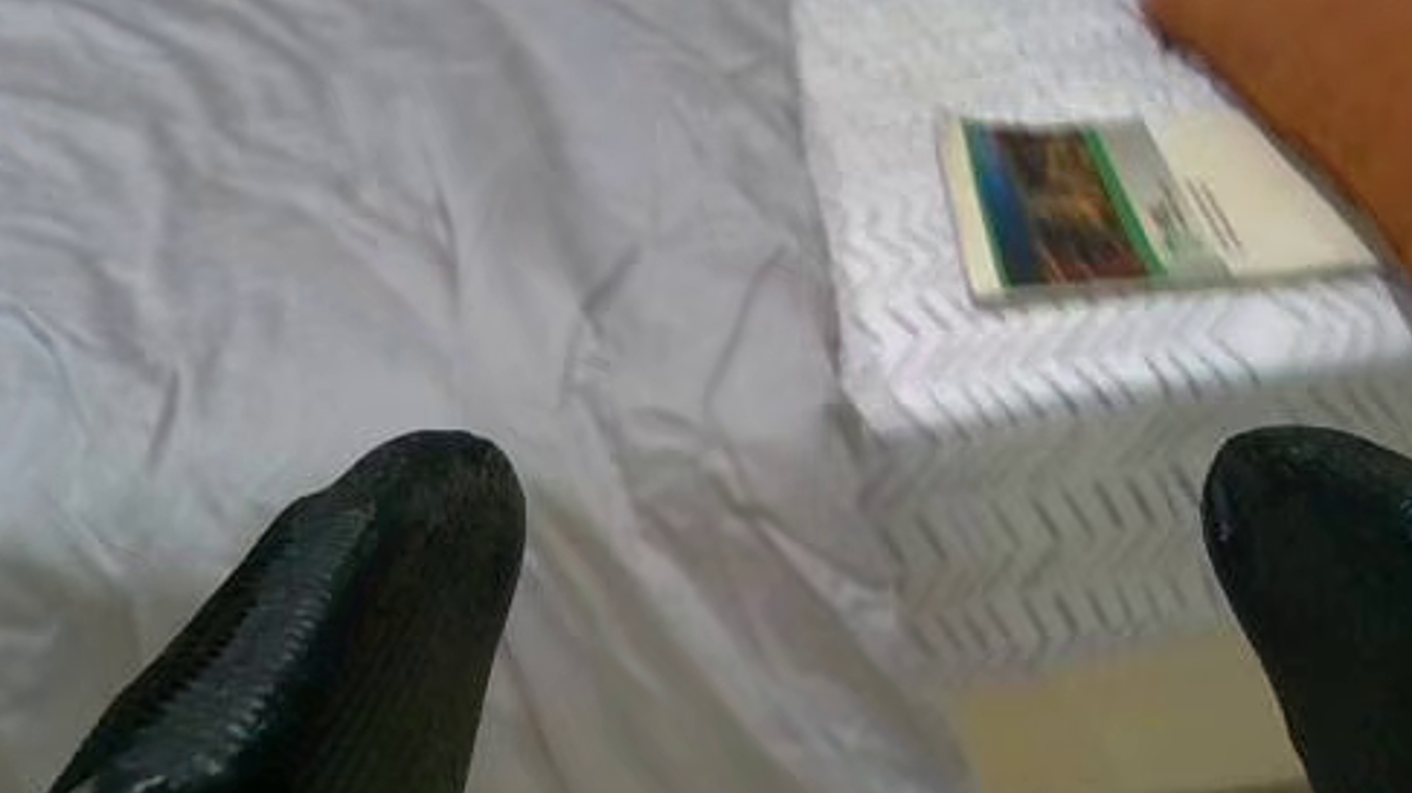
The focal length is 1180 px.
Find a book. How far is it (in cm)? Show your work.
Pixel: (1186, 198)
Edges: (955, 213), (1314, 184)
Apparent size = √((1314 − 955)² + (213 − 184)²) = 360 px
Actual size ≈ 21.4 cm
Depth = focal length × actual size ÷ apparent size = 1180 × 21.4 ÷ 360 = 70.1 cm
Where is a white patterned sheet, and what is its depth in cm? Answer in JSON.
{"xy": [1050, 434], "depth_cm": 60.8}
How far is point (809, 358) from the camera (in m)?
0.566
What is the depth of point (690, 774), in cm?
57.9
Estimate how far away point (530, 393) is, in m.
0.579
